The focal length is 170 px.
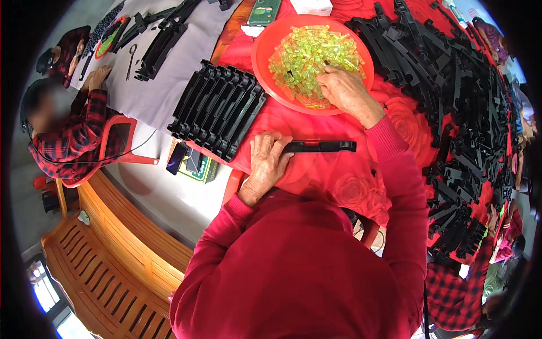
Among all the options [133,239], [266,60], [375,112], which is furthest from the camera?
[133,239]

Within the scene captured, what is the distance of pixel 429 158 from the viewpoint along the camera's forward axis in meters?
0.382

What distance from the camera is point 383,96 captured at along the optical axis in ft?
1.145

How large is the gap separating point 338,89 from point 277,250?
272 millimetres

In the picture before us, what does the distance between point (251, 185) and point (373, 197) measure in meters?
0.305

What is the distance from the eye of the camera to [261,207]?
1.379 ft

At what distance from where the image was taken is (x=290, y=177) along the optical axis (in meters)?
0.393

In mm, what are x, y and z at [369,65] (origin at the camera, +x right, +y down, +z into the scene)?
(199, -238, 278)

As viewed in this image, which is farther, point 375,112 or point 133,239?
point 133,239

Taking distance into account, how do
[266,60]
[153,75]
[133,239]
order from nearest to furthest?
[266,60], [153,75], [133,239]

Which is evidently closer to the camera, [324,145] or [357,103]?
[357,103]

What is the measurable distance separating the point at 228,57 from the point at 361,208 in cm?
51.1

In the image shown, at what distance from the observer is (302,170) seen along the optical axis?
1.275 feet

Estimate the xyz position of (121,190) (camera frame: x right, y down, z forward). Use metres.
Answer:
(-1.353, 0.125, 1.044)

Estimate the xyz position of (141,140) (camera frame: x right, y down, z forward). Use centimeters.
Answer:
(-99.8, -26.3, 96.9)

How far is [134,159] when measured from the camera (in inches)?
40.22

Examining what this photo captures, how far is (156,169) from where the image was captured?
3.261 feet

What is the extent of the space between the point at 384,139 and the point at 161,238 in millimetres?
1162

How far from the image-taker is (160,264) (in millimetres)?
720

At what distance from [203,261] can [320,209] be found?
25.4cm

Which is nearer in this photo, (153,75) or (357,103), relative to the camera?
(357,103)

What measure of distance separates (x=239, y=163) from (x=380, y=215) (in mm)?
403

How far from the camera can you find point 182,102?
0.347 metres
